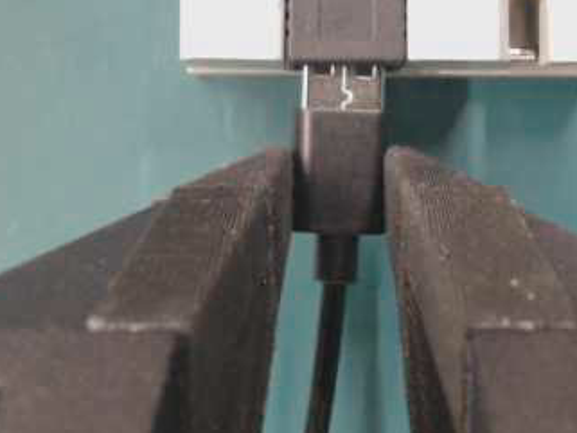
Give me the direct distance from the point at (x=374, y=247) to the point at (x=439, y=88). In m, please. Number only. 0.027
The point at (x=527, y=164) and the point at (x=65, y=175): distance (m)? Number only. 0.072
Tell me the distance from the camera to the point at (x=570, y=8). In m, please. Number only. 0.159
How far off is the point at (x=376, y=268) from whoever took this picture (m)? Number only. 0.184
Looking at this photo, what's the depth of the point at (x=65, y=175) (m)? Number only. 0.182
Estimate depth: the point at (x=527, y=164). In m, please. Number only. 0.185
